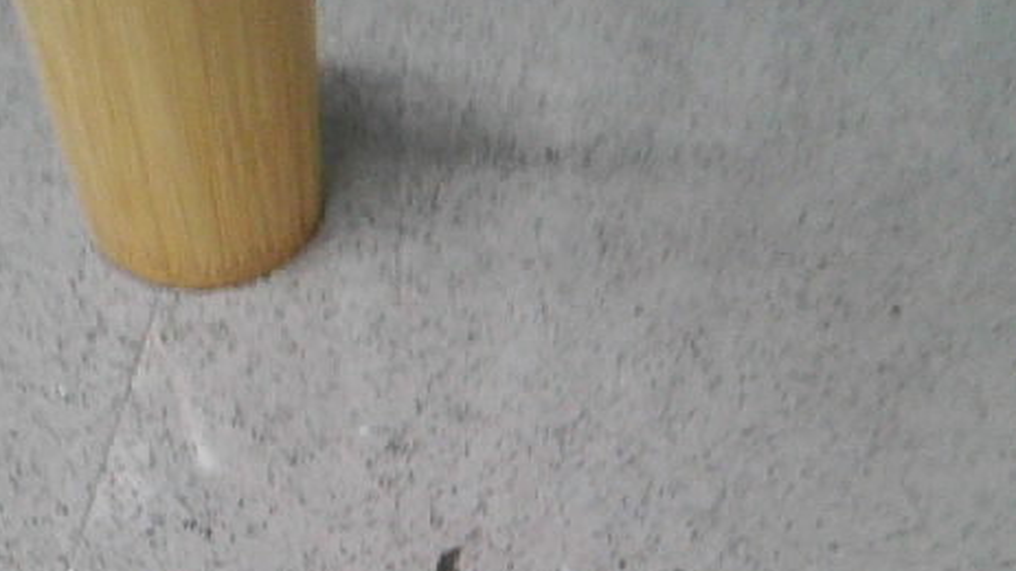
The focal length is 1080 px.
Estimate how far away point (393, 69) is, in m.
0.413
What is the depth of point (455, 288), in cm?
35.4
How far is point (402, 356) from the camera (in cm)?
33.8
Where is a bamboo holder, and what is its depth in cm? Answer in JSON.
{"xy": [165, 3], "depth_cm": 26.0}
